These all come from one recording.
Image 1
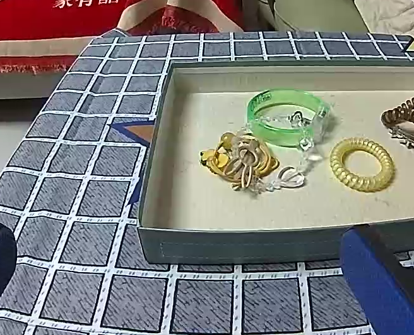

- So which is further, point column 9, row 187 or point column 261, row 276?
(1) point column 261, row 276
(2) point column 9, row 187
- (2) point column 9, row 187
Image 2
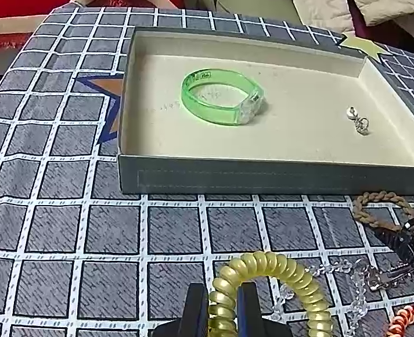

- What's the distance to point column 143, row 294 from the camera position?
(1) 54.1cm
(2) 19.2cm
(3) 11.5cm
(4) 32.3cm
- (2) 19.2cm
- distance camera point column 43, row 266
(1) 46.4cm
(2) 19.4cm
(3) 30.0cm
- (2) 19.4cm
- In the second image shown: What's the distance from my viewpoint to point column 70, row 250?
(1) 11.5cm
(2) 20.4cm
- (2) 20.4cm
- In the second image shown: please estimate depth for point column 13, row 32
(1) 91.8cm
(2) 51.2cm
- (1) 91.8cm
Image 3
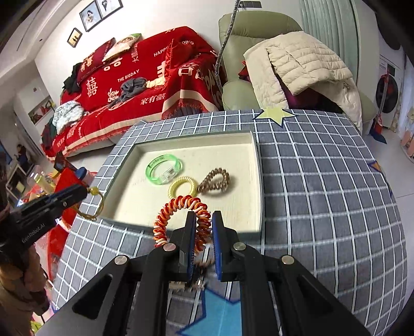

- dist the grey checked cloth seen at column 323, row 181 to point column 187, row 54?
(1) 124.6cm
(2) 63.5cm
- (1) 124.6cm
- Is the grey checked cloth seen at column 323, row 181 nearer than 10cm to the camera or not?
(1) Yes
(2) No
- (2) No
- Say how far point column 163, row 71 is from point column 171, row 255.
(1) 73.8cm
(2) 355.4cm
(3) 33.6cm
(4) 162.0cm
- (4) 162.0cm
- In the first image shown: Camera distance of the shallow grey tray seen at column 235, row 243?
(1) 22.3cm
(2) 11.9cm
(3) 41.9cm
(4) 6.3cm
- (1) 22.3cm
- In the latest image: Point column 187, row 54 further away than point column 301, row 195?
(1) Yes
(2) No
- (1) Yes
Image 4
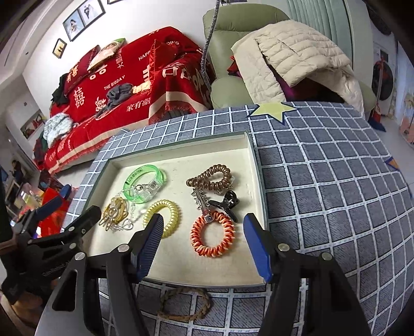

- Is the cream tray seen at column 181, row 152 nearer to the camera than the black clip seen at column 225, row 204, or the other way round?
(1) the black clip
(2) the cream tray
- (1) the black clip
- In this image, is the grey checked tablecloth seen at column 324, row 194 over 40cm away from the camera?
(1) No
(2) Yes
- (1) No
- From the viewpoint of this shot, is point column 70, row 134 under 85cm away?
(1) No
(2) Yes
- (1) No
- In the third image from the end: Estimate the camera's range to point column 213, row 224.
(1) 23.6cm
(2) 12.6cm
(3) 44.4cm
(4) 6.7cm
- (1) 23.6cm
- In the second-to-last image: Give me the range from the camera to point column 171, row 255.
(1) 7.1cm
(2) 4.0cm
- (1) 7.1cm
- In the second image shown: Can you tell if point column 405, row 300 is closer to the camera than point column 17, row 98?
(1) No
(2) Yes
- (2) Yes
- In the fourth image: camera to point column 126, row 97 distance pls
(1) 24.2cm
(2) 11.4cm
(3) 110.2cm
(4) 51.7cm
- (3) 110.2cm
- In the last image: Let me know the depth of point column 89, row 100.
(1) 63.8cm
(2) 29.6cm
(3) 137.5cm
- (3) 137.5cm
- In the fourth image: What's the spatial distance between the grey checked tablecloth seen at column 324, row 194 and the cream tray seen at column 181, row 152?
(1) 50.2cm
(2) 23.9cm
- (2) 23.9cm
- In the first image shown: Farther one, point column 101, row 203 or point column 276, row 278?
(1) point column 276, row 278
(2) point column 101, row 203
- (2) point column 101, row 203
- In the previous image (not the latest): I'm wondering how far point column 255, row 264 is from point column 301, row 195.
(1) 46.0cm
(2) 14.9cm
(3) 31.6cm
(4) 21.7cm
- (4) 21.7cm
